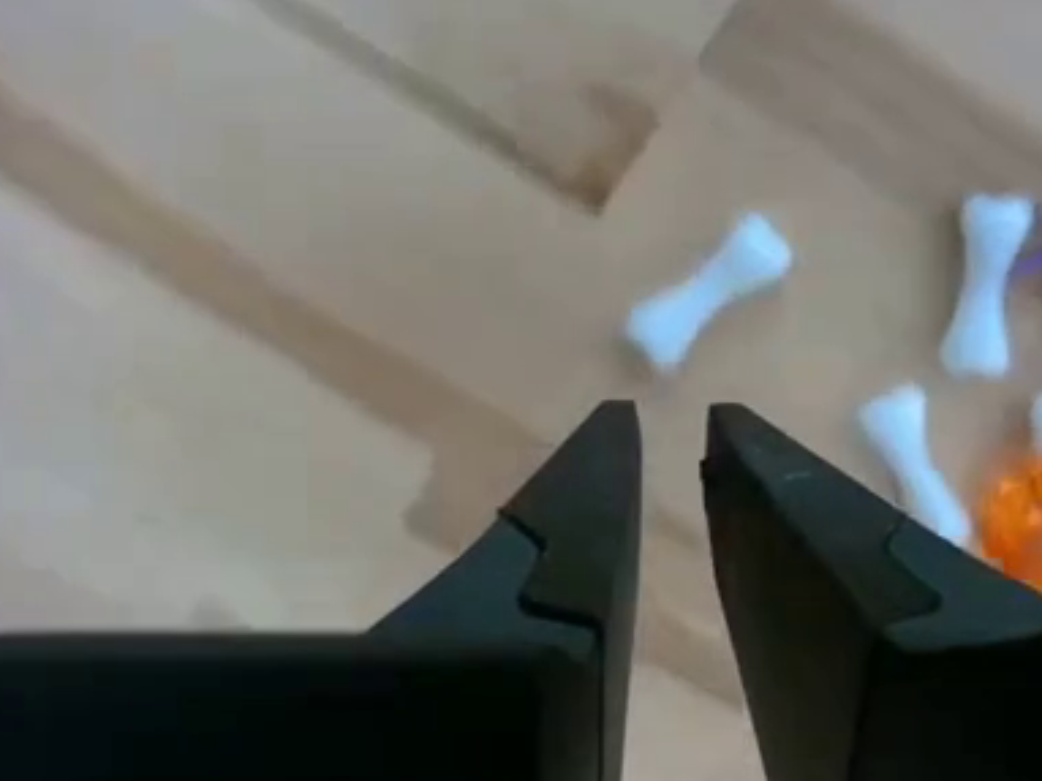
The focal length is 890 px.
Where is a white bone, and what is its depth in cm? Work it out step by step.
Position in the image: (749, 265)
Opposite edges: (639, 350), (776, 235)
Size in pixels = sqrt((776 - 639)**2 + (350 - 235)**2) = 179 px
Real size ~ 2.6 cm
Depth = focal length * real size / size in pixels = 890 * 2.6 / 179 = 12.9 cm
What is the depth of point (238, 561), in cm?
13.9
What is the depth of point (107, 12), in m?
0.12
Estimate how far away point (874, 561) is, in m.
0.07
